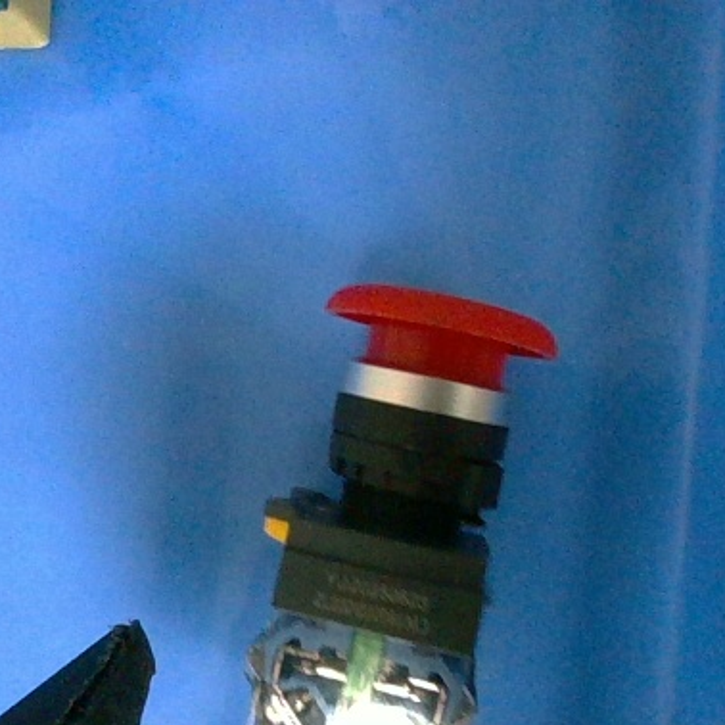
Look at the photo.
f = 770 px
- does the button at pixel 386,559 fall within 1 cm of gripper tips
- No.
